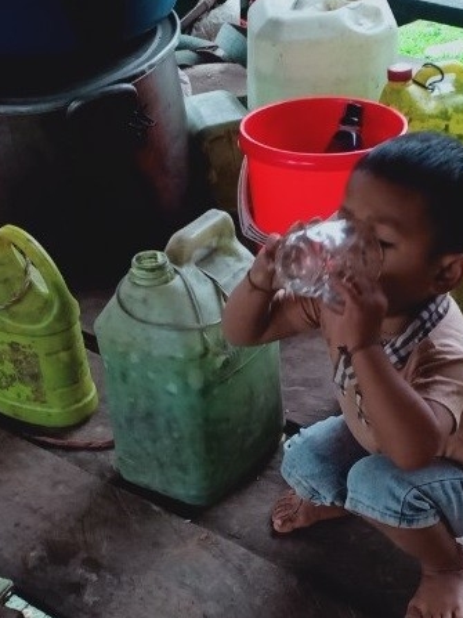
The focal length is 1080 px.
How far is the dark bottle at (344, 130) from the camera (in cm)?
231.1
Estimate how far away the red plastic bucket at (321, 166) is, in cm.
229.9
